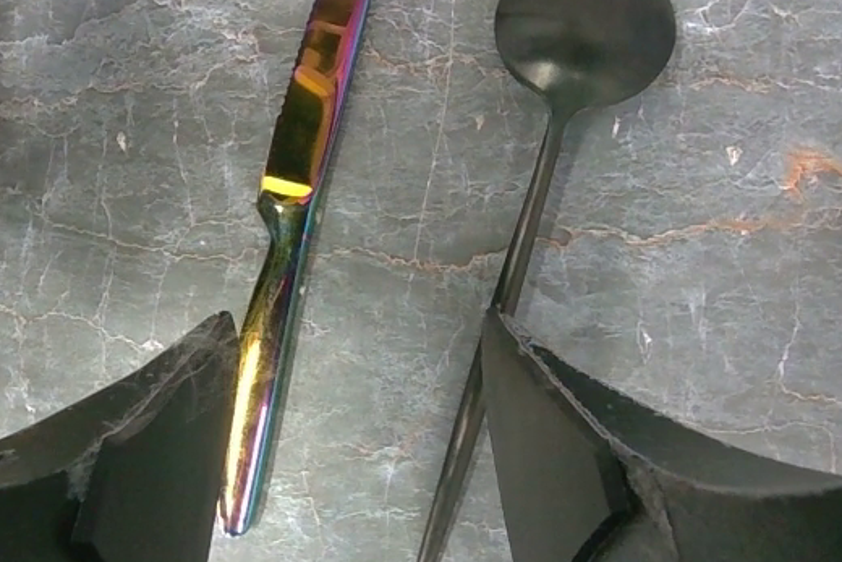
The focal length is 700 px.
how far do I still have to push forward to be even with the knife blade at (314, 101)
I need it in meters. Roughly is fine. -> 0.09
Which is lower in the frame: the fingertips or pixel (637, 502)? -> pixel (637, 502)
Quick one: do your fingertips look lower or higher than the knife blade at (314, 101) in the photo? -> lower
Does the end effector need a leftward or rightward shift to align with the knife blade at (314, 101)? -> left
